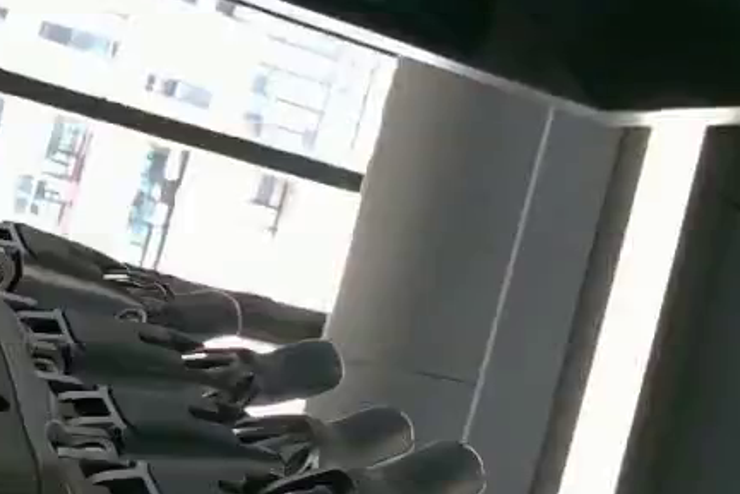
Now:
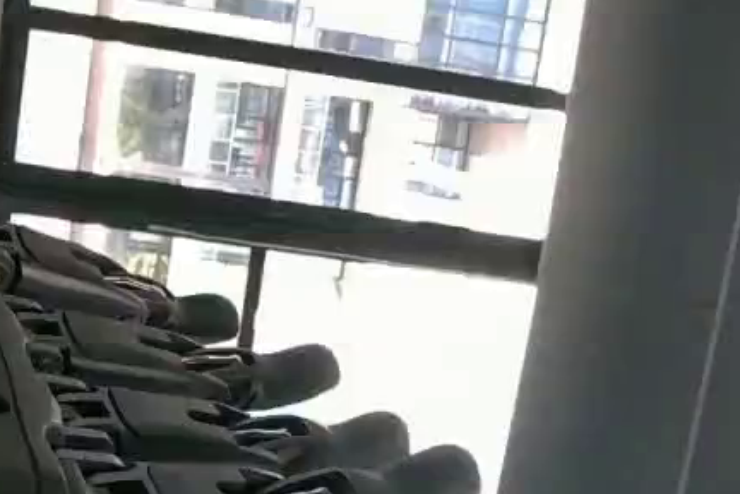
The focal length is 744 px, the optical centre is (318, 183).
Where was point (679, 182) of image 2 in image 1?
[463, 261]
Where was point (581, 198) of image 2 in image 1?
[376, 267]
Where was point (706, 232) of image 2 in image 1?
[482, 308]
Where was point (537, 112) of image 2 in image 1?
[345, 181]
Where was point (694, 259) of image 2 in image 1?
[469, 333]
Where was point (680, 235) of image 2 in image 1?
[460, 310]
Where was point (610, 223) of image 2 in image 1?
[400, 293]
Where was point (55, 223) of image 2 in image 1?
out of view
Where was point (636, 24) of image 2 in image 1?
[439, 113]
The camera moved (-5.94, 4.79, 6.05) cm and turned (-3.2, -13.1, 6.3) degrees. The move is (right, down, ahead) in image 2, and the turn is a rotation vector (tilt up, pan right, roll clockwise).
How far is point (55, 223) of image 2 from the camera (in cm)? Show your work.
Same point in image 1: out of view, so can't triangulate
Estimated depth ~ 274.2 cm
